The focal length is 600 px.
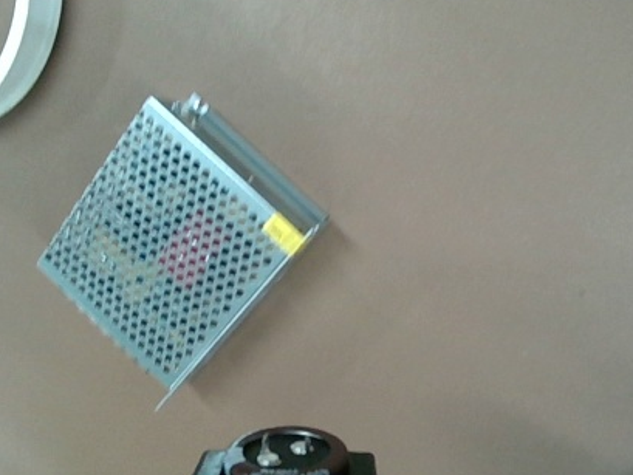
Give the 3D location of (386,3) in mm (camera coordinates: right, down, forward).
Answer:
(33, -109, 289)

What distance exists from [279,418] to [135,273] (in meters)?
0.11

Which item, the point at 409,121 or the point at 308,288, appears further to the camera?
the point at 308,288

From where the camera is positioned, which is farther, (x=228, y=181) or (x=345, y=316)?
(x=345, y=316)

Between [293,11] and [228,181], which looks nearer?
[228,181]

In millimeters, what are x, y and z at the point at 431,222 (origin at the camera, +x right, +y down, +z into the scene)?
(57, -7, 298)

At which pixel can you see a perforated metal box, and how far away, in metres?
(181, 251), 0.291 metres

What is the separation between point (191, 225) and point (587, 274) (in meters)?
0.19

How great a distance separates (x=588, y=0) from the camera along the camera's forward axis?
0.27 meters

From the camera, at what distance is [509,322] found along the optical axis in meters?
0.29

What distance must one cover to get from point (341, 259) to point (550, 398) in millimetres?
127

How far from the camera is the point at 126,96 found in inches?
12.89

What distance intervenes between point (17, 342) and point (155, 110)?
187 mm

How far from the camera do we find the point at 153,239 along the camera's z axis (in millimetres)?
296

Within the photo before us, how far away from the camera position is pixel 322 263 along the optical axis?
314 millimetres

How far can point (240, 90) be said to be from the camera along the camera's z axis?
31.2cm

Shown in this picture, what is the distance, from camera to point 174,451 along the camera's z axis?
35.4cm

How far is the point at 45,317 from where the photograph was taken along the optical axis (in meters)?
0.36
